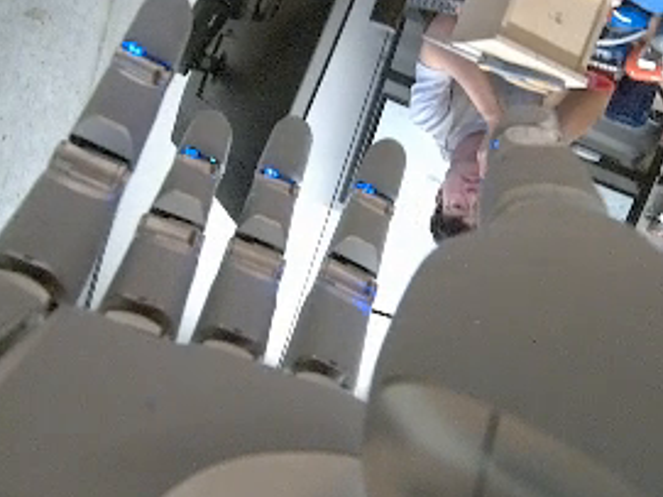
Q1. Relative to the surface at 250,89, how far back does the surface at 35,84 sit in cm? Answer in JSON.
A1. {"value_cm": 21.6}

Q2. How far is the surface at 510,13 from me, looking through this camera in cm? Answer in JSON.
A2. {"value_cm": 63.8}

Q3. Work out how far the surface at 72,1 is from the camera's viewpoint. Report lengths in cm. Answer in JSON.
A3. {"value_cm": 110.0}

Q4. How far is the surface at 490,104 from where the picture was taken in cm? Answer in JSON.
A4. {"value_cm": 116.9}

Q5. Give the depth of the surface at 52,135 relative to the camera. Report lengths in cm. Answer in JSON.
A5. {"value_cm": 124.8}

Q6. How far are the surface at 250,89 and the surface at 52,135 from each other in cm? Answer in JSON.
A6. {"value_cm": 66.8}

